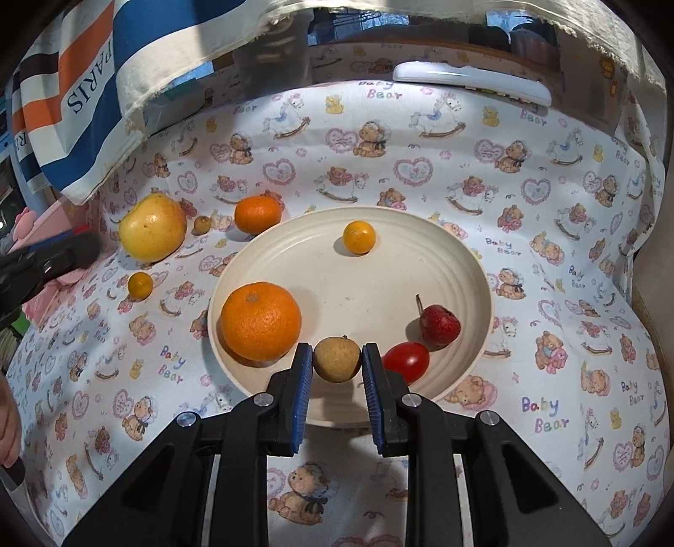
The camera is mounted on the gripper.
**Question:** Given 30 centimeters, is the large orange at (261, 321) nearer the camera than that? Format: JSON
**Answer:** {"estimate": true}

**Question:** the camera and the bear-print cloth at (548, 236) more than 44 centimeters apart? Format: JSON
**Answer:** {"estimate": false}

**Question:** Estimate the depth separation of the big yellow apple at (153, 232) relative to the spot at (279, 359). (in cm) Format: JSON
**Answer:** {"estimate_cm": 7.5}

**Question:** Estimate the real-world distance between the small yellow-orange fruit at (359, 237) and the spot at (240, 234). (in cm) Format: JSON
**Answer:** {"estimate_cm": 14.8}

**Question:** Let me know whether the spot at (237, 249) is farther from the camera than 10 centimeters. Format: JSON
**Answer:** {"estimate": true}

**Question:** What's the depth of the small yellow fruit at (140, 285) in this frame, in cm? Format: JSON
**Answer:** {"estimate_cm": 20.8}

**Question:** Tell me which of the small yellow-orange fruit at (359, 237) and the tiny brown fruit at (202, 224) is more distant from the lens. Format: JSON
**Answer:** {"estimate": "tiny brown fruit"}

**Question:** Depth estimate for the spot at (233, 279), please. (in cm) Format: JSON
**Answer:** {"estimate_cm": 19.1}

